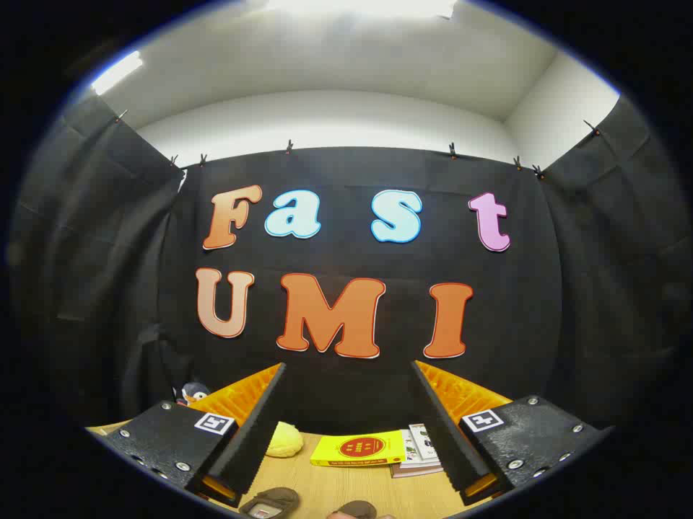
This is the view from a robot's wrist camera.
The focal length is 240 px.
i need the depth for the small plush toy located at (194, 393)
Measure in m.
0.519 m.
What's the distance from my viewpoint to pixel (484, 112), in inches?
62.2 in.
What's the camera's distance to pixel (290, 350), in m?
0.787 m.
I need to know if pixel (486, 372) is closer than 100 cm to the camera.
Yes.
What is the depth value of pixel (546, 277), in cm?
74.1 cm.
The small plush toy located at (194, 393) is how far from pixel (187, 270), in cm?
66.2 cm.
